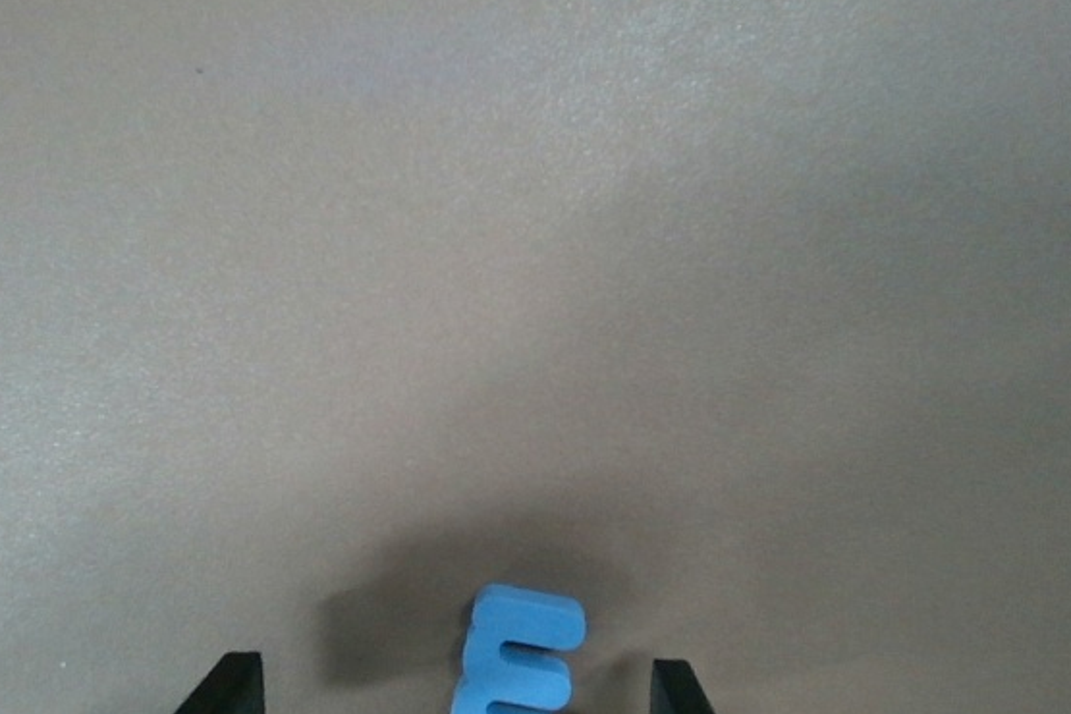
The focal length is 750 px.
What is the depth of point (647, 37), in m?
0.14
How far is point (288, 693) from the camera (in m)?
0.17
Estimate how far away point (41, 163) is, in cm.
14.9
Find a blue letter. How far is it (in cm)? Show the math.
Location: (516, 672)
Edge pixels: (461, 663), (573, 687)
Apparent size = √((573 − 461)² + (687 − 663)²) = 115 px
Real size ≈ 2.4 cm
Depth = focal length × real size / apparent size = 750 × 2.4 / 115 = 15.7 cm
